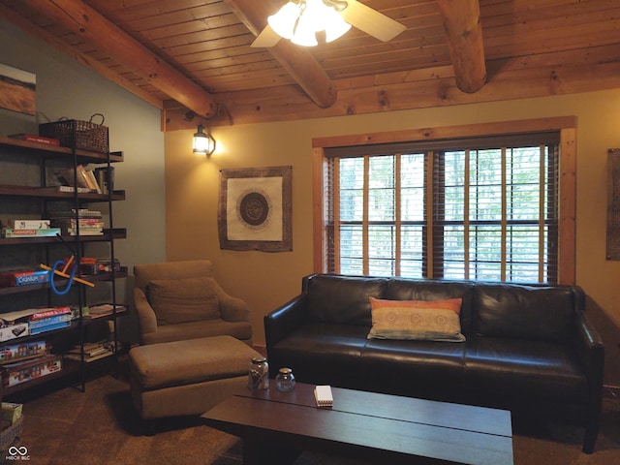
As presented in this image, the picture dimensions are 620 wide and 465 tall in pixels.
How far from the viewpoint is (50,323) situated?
9.86 ft

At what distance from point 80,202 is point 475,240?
3.33 meters

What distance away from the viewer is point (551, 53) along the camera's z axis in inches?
126

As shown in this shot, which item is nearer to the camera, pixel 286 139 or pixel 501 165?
pixel 501 165

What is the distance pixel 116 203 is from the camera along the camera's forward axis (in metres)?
3.99

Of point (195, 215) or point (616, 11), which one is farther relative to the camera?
point (195, 215)

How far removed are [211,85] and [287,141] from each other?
3.10 ft

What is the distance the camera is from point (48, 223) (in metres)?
3.08

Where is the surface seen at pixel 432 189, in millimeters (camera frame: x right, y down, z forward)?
(1049, -369, 3652)

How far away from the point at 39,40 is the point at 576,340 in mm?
4404

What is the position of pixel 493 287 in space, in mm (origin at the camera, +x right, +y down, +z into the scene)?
(1352, 403, 3141)

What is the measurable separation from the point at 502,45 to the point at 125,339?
4.13 m

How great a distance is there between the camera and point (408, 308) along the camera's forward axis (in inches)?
121

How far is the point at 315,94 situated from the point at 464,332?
226 centimetres

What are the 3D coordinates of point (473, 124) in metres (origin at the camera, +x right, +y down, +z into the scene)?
(1.31, -0.87, 3.43)

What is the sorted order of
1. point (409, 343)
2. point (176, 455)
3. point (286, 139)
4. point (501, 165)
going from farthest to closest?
1. point (286, 139)
2. point (501, 165)
3. point (409, 343)
4. point (176, 455)

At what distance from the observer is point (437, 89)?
3.52 metres

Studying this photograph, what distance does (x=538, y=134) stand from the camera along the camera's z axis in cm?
331

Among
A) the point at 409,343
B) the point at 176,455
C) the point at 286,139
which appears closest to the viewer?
the point at 176,455

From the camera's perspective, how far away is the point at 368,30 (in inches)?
81.8

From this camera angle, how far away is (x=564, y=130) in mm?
3193

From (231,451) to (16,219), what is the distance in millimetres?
2336

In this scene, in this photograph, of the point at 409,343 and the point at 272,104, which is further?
the point at 272,104
